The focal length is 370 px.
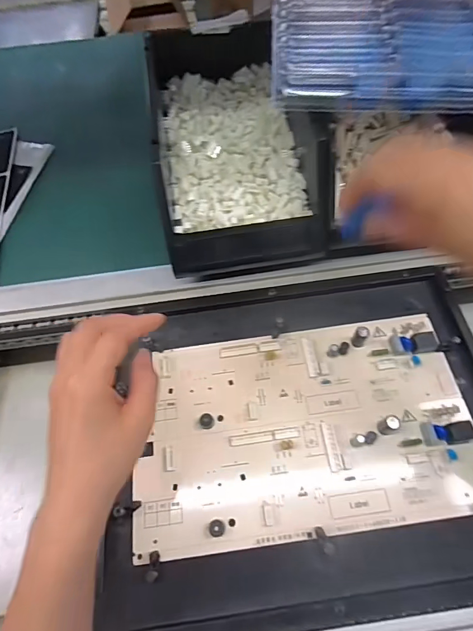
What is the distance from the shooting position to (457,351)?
0.349 metres

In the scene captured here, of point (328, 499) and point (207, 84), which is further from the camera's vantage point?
point (207, 84)

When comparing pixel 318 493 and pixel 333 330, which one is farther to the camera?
pixel 333 330

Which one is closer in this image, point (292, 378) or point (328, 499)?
point (328, 499)

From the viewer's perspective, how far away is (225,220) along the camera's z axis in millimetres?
373

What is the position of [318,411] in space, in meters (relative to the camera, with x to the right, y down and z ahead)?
(0.073, 0.085, 0.333)

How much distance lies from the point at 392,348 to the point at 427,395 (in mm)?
51

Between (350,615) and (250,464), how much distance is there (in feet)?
0.392

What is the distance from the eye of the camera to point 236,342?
36.6 centimetres

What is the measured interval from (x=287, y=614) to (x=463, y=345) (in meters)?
0.266

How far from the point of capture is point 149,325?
0.266m

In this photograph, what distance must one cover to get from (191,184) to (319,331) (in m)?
0.200

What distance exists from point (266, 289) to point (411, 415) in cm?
17.7

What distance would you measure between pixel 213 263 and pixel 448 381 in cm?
24.8

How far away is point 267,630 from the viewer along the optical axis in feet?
0.858

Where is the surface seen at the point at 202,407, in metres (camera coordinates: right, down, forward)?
(-0.031, 0.084, 0.342)

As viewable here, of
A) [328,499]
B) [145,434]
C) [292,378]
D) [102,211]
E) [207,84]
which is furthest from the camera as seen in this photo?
[102,211]

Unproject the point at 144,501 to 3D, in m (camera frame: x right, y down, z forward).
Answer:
(-0.075, 0.151, 0.305)

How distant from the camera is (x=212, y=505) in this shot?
11.88 inches

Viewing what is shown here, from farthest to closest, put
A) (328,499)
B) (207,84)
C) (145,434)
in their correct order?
1. (207,84)
2. (328,499)
3. (145,434)

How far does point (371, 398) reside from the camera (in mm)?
337

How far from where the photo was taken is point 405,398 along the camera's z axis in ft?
1.103

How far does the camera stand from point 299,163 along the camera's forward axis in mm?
385
